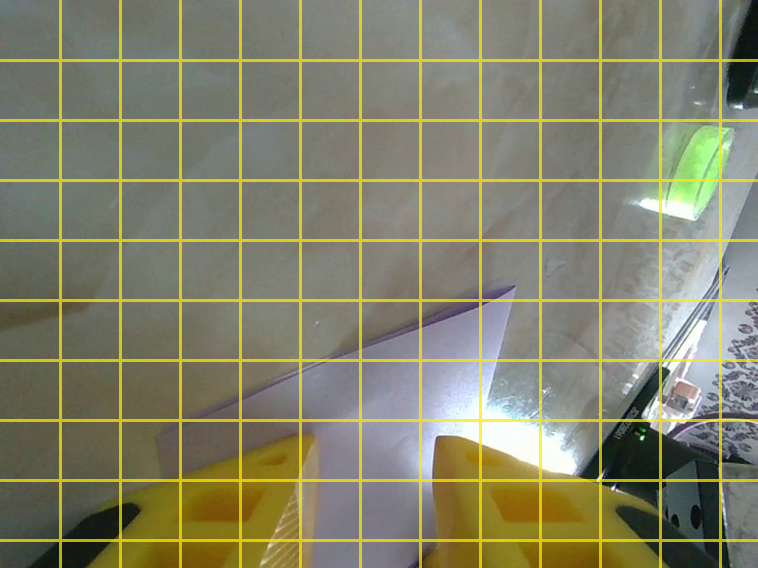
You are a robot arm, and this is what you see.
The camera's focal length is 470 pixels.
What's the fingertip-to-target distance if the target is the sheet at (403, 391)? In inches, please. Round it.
My estimate: 1 inch.
